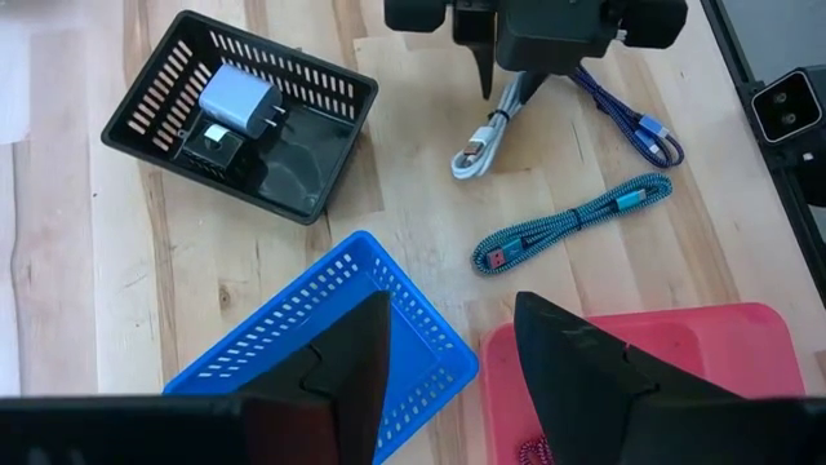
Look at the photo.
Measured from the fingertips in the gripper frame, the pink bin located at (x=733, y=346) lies 8.4 inches to the right, 4.6 inches down and 6.0 inches forward.
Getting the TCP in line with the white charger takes 5.7 inches to the left and 1.8 inches up.
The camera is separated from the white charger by 12.1 inches.
